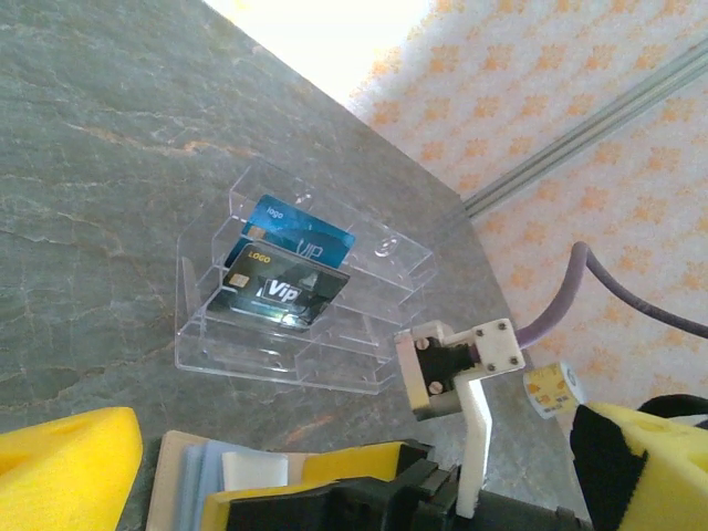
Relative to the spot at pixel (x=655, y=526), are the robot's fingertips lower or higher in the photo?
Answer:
The robot's fingertips are higher in the photo.
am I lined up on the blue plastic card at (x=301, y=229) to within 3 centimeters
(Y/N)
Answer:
N
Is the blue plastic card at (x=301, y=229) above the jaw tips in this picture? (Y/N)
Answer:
Y.
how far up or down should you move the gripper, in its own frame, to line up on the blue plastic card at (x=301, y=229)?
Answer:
The gripper's vertical error to the blue plastic card at (x=301, y=229), expressed in its own frame, is 33 millimeters down.
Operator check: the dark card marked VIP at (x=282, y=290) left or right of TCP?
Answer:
Left, as far as I can tell.
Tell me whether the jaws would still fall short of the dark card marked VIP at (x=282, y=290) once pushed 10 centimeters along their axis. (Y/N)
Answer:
Y
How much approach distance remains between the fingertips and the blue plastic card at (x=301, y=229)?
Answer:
205 millimeters more.
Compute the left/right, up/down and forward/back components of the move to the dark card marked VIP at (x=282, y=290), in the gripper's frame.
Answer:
It's 49 millimeters to the left, 72 millimeters down and 190 millimeters forward.
